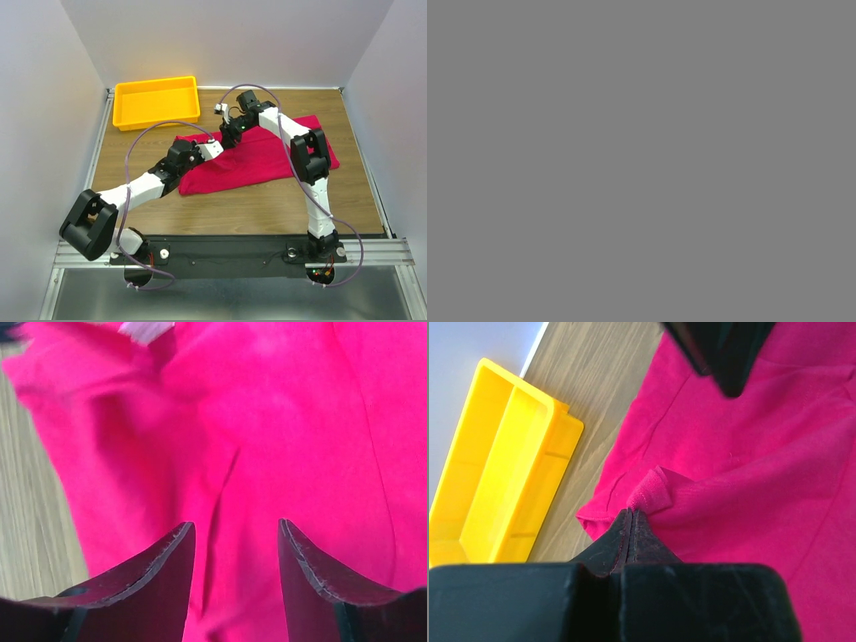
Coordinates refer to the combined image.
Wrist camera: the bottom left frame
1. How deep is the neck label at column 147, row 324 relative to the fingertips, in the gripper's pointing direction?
13 cm
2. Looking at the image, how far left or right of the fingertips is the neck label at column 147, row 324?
Left: 6 cm
